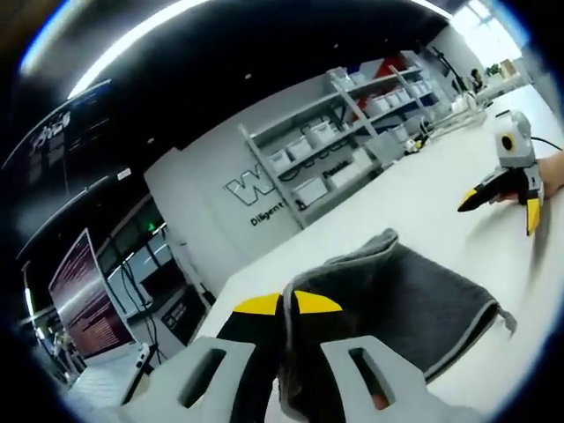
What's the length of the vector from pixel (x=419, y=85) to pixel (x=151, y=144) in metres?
~4.94 meters
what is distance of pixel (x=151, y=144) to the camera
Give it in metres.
~1.98 meters
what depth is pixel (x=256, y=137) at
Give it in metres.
~2.18 meters
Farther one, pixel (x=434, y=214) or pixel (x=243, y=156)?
Pixel (x=243, y=156)
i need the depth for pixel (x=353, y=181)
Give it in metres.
~2.23 meters
